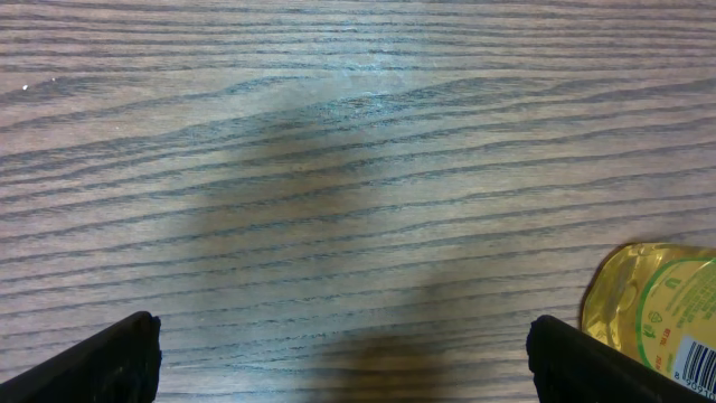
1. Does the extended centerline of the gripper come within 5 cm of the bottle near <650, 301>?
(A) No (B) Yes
(A) No
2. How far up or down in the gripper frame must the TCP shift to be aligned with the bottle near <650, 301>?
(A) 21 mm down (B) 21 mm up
(A) 21 mm down
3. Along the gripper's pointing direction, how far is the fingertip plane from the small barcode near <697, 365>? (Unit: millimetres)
14 mm
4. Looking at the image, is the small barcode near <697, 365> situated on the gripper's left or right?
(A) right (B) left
(A) right
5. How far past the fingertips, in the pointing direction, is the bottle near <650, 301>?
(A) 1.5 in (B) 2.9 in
(A) 1.5 in
